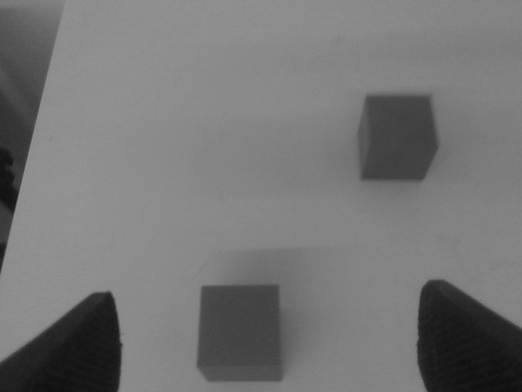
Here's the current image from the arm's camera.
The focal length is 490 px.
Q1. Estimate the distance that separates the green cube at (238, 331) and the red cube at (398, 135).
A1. approx. 182 mm

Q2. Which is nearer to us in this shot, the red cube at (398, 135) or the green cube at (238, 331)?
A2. the green cube

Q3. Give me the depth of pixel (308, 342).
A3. approx. 343 mm

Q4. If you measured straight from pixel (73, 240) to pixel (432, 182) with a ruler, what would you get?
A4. approx. 293 mm

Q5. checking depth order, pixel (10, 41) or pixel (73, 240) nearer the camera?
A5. pixel (73, 240)

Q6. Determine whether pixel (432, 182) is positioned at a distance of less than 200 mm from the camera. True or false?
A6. false

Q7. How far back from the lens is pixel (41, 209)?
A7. approx. 414 mm

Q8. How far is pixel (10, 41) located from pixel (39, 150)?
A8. approx. 266 mm

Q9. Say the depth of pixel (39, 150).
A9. approx. 446 mm

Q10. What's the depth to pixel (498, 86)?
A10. approx. 444 mm

